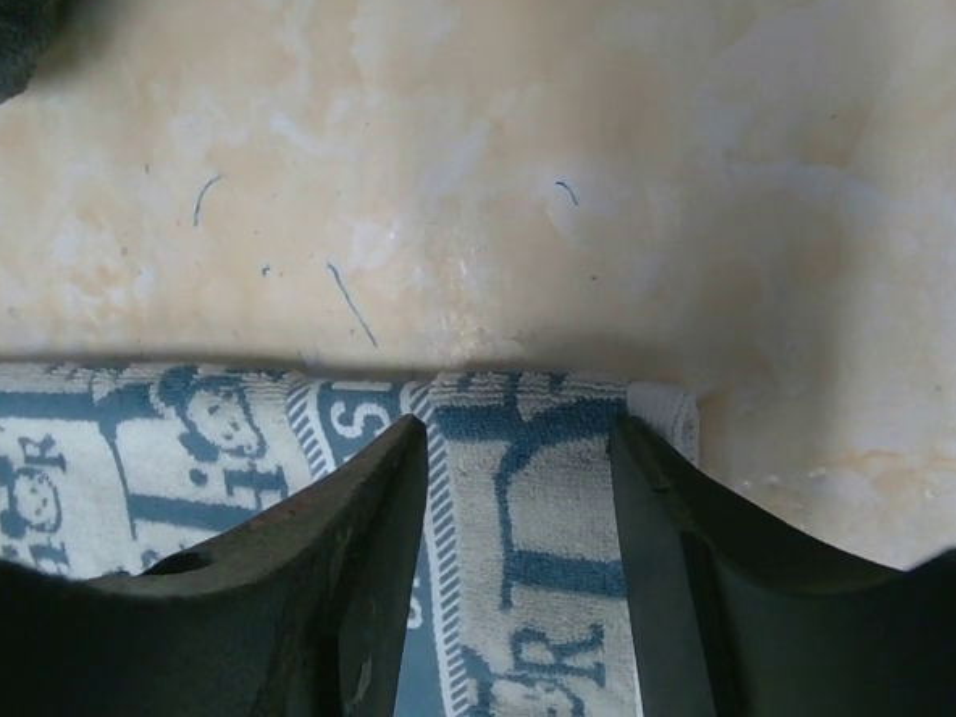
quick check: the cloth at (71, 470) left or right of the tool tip It's left for the cloth at (71, 470).
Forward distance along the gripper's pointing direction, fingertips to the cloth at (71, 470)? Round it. Around 4 cm to go.
